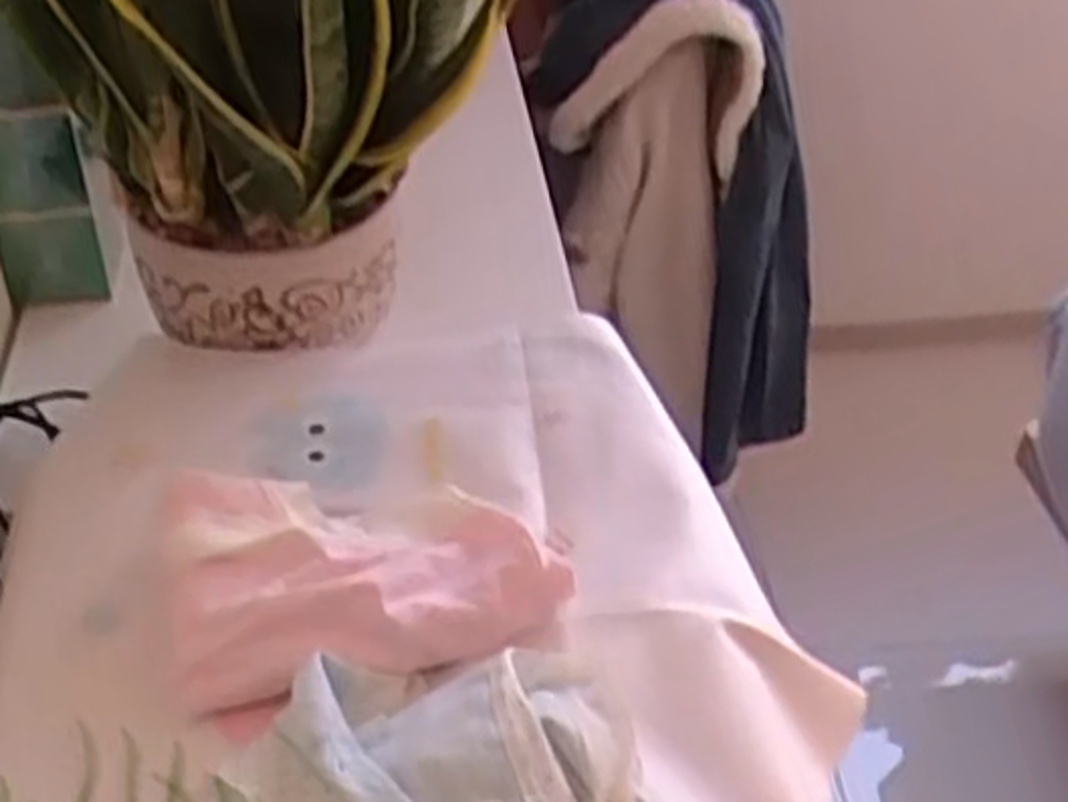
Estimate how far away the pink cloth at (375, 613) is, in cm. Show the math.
Opposite edges: (162, 559), (576, 589)
Physical size: about 17.1 cm
Size in pixels = sqrt((576 - 162)^2 + (589 - 559)^2) = 415 px
Focal length: about 1310 px
Depth = focal length * physical size / size in pixels = 1310 * 17.1 / 415 = 54.0 cm
